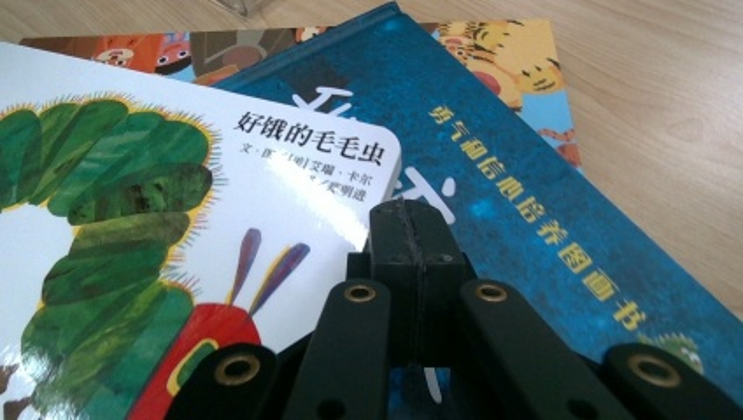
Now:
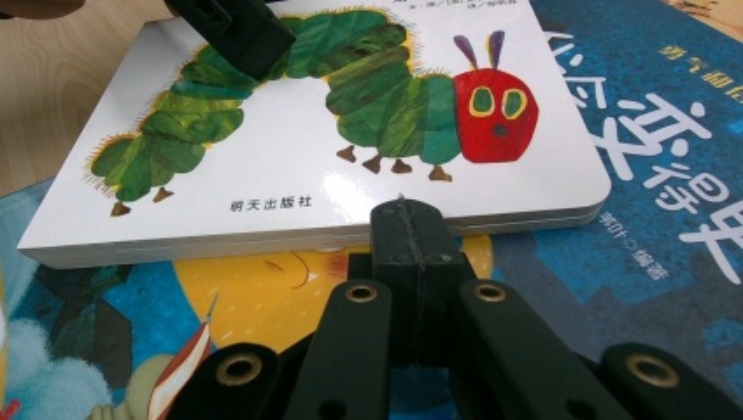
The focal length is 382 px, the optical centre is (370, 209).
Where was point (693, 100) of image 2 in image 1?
[447, 175]
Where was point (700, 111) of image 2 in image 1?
[450, 189]
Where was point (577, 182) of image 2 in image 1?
[296, 300]
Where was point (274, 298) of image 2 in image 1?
out of view
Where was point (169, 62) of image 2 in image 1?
out of view
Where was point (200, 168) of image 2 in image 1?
out of view
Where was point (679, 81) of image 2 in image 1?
[439, 151]
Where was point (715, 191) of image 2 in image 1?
hidden
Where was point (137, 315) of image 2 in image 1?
out of view
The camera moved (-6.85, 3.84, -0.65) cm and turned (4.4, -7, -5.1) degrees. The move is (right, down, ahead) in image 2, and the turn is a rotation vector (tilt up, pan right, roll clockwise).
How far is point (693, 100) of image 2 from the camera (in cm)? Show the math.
Match in image 1: (447, 175)
Lens distortion: small
With the camera's turn undone = (447, 175) rotated by (-4.4, 7, 5.1) degrees = (498, 213)
Shift in x = 498 − 693 = -195 px
Pixels from centre = 498 − 370 = 128 px
Depth = (focal length × move right − pixels from centre × move ahead) ÷ shift = (382 × (-6.85) − 128 × (-0.65)) ÷ (-195) = (-2616.7 − (-83.2)) ÷ (-195) = -2533.5 ÷ (-195) = 13.0 cm
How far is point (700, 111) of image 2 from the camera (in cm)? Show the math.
Match in image 1: (450, 189)
Lens distortion: small
With the camera's turn undone = (450, 189) rotated by (-4.4, 7, 5.1) degrees = (500, 228)
Shift in x = 500 − 700 = -200 px
Pixels from centre = 500 − 370 = 130 px
Depth = (focal length × move right − pixels from centre × move ahead) ÷ shift = (382 × (-6.85) − 130 × (-0.65)) ÷ (-200) = (-2616.7 − (-84.5)) ÷ (-200) = -2532.2 ÷ (-200) = 12.7 cm
